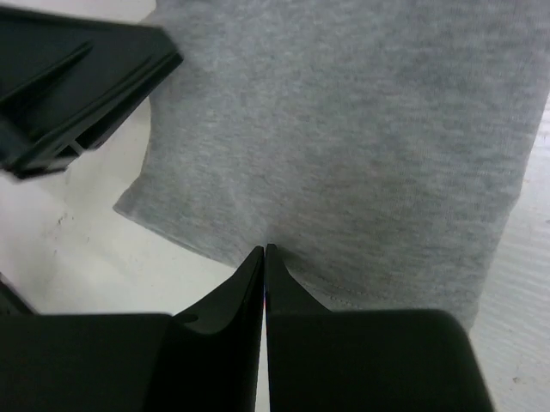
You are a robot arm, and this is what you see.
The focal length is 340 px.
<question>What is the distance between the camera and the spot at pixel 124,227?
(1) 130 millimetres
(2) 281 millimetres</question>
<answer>(2)</answer>
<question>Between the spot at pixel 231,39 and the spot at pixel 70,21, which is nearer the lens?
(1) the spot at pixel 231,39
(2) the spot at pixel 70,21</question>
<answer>(2)</answer>
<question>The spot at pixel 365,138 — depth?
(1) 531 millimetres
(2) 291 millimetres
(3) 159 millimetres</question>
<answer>(3)</answer>
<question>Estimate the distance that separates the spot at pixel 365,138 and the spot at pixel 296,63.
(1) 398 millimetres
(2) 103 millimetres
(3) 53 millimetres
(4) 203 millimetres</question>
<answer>(3)</answer>
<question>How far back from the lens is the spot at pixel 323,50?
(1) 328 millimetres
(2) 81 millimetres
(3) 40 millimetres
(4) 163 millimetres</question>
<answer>(4)</answer>
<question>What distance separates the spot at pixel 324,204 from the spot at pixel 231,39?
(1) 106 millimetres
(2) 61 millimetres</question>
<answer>(1)</answer>
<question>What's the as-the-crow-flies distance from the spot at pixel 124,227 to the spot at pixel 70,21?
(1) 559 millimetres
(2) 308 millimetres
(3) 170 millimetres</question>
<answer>(3)</answer>
